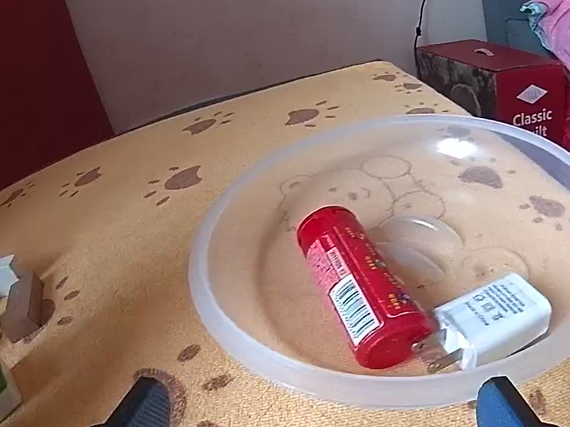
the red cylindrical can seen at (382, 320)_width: 30 millimeters
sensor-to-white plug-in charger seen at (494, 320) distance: 159 millimeters
